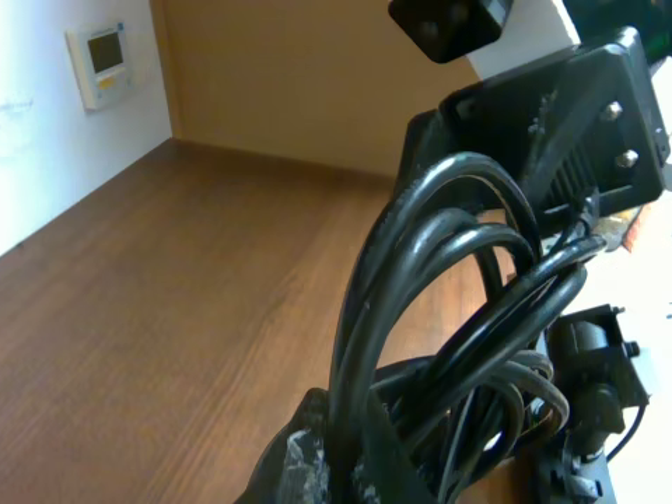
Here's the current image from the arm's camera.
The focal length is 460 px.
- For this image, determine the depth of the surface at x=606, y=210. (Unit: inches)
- 7.3 inches
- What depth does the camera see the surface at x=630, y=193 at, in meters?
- 0.186 meters
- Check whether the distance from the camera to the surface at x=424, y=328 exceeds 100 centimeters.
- Nope
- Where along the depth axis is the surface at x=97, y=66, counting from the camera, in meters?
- 0.773 meters
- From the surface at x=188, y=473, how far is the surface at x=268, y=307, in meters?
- 0.241 meters
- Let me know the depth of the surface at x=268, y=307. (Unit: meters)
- 0.631 meters
